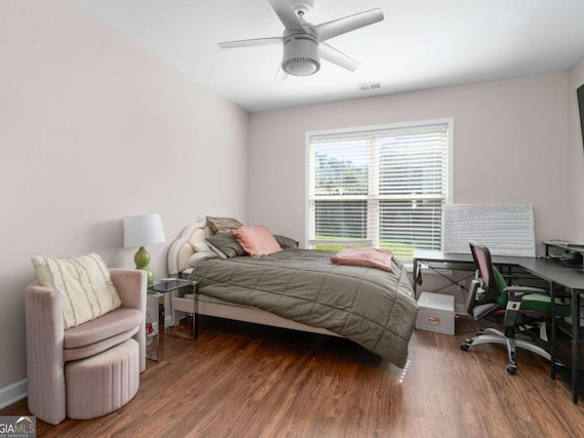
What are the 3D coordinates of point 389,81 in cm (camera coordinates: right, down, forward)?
(113, -160, 339)

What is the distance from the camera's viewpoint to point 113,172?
2.53m

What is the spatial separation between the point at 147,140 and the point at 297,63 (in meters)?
1.63

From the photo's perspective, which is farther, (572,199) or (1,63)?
(572,199)

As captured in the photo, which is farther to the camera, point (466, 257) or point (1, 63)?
point (466, 257)

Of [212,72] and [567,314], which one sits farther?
[212,72]

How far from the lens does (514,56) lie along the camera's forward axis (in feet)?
9.21

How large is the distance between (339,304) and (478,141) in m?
2.67

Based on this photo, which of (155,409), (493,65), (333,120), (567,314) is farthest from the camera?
(333,120)

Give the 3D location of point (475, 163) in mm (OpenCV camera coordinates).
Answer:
(2170, -655, 3425)

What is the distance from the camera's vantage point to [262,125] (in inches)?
177

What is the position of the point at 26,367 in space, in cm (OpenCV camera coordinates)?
(-173, 97, 196)

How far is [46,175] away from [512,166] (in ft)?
14.3

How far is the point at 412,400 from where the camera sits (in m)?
1.82

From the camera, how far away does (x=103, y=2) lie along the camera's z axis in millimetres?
2185

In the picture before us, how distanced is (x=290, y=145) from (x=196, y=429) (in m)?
3.57

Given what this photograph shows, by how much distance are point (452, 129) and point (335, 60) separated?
1.93 meters

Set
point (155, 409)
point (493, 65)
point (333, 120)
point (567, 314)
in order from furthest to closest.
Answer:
point (333, 120) > point (493, 65) > point (567, 314) > point (155, 409)

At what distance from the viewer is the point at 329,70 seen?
10.3ft

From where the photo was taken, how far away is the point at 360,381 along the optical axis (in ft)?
6.71

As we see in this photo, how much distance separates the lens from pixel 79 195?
2.27m

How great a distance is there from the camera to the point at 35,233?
2.00 meters

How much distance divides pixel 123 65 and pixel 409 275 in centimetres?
375
